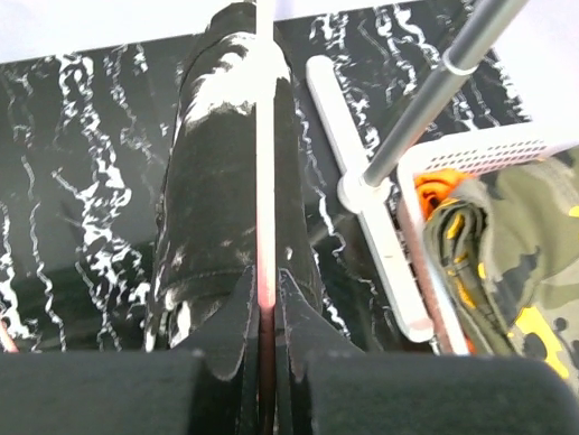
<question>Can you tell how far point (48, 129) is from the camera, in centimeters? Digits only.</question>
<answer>50.0</answer>
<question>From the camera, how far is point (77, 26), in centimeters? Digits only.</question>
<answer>50.7</answer>
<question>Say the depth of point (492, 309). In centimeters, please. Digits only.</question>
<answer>40.9</answer>
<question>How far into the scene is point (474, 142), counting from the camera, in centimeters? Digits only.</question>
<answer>47.8</answer>
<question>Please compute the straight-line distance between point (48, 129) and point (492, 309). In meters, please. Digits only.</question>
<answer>0.515</answer>
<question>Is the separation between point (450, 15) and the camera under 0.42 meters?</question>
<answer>no</answer>
